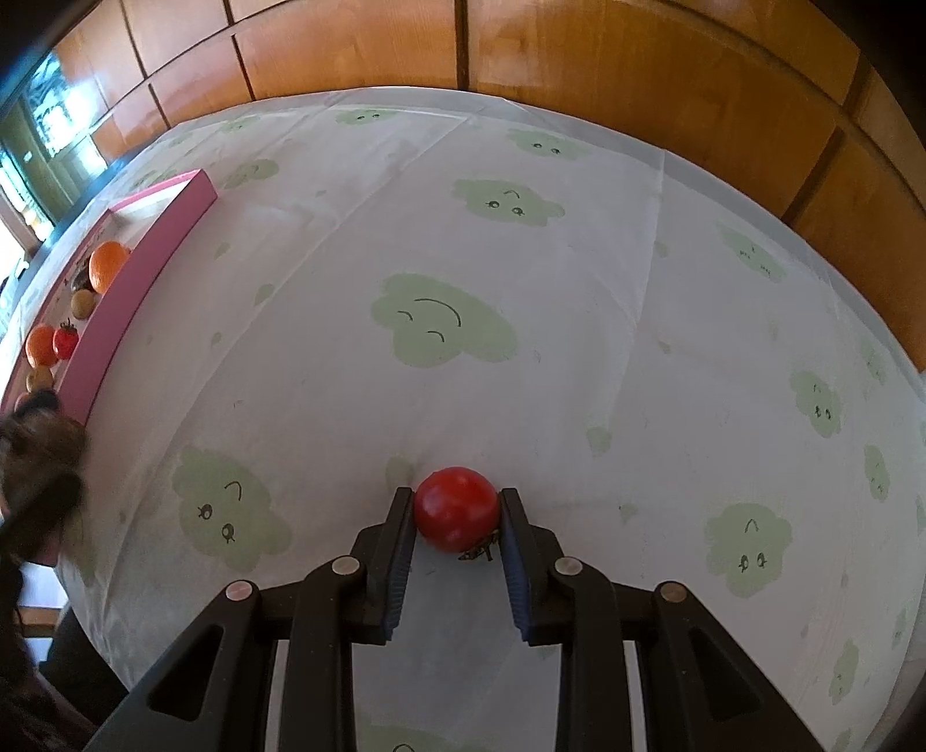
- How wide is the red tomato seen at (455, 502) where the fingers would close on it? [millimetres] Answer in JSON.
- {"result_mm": 27}
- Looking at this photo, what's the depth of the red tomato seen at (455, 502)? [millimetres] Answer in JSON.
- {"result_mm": 104}
